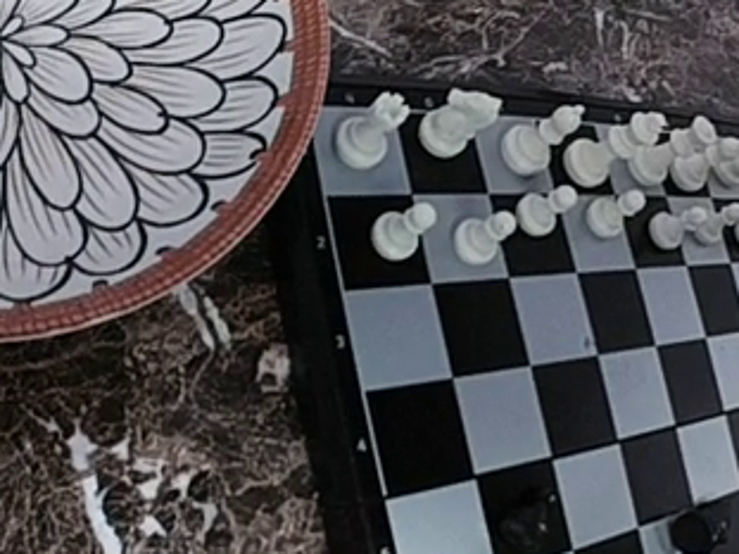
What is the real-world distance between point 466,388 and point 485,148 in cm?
9.1

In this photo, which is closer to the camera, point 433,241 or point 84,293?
point 84,293

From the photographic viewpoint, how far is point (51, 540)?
0.678ft

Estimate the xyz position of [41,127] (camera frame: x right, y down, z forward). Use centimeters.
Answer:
(-10.0, -4.6, 23.3)

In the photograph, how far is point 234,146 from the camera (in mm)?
245

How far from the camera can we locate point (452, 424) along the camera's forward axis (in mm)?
253

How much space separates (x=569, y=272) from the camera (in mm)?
294

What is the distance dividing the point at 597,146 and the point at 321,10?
0.12 m

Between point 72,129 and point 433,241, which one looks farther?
point 433,241

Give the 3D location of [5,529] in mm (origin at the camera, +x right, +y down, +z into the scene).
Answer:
(-101, 67, 202)

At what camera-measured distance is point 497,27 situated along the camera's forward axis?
34.4 cm

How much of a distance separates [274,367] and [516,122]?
0.13 meters

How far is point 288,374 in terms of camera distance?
0.830 feet

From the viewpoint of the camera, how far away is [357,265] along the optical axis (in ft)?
0.84

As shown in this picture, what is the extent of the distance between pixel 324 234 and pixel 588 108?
140 mm

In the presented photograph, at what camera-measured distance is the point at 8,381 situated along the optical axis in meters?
0.22

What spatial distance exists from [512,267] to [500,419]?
0.180 ft

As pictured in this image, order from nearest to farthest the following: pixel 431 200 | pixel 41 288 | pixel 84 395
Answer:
pixel 41 288
pixel 84 395
pixel 431 200

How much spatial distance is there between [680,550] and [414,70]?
0.689ft

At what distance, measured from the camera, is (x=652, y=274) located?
31.4 cm

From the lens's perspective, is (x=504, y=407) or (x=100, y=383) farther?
(x=504, y=407)

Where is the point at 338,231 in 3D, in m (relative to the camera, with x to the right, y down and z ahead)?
(-0.010, -0.014, 0.258)

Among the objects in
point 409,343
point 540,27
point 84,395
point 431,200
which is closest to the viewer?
point 84,395
